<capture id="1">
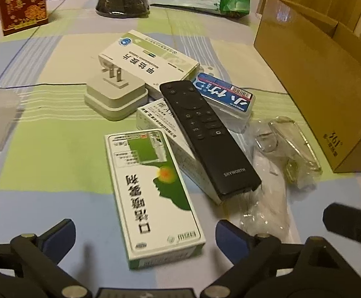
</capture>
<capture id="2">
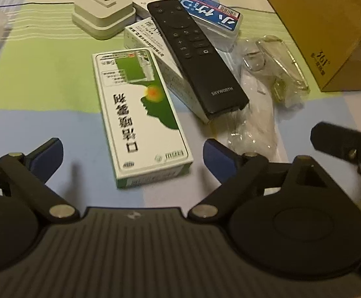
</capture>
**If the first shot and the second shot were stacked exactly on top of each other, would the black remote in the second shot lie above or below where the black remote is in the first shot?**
above

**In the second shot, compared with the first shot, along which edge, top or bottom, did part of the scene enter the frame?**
bottom

